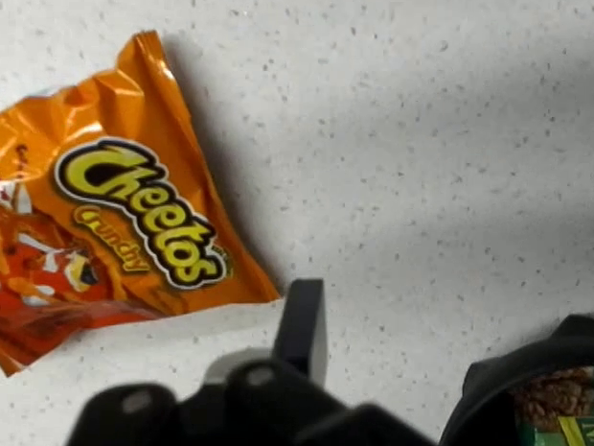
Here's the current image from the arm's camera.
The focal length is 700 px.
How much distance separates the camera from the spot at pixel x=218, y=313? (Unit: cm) 33.2
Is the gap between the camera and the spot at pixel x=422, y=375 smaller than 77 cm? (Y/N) Y.
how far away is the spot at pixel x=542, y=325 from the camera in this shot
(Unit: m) 0.312
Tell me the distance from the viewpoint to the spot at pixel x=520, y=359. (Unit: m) 0.265
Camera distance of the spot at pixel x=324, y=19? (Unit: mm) 276
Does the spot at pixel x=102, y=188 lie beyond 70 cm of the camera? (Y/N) N.
